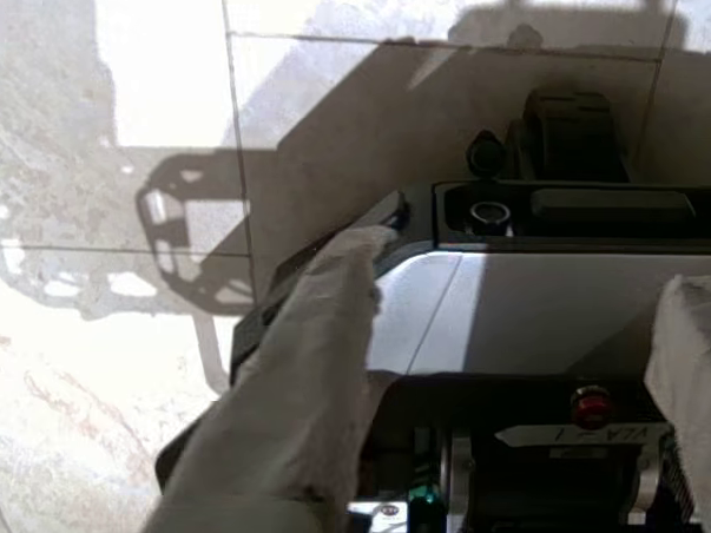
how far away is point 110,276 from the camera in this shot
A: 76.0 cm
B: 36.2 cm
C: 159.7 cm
A

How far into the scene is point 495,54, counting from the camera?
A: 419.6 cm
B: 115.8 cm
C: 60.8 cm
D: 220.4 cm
C

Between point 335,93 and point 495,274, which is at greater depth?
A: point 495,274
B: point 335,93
B

